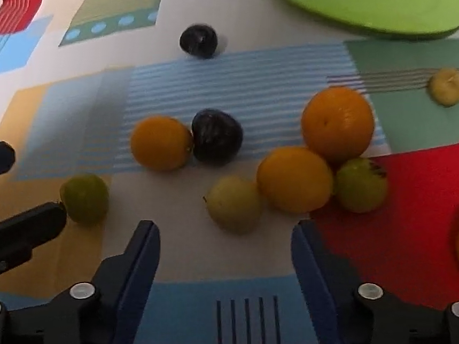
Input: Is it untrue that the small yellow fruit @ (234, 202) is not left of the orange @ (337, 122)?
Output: Yes
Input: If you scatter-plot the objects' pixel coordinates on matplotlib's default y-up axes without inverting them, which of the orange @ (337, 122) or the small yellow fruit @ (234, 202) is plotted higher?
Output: The small yellow fruit
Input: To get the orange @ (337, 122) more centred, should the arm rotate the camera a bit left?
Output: No
